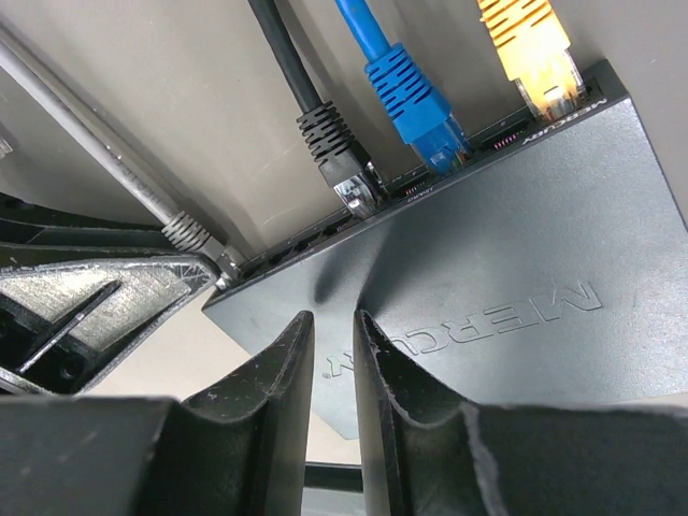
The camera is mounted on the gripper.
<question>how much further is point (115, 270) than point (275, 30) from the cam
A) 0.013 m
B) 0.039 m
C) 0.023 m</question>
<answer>B) 0.039 m</answer>
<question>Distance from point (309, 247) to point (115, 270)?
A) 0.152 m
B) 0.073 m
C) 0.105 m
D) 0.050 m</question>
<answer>B) 0.073 m</answer>
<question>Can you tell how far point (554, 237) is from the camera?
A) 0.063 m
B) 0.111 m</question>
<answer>B) 0.111 m</answer>
